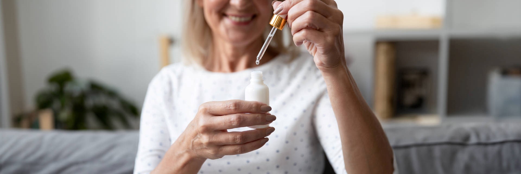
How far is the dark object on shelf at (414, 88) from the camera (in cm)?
243.6
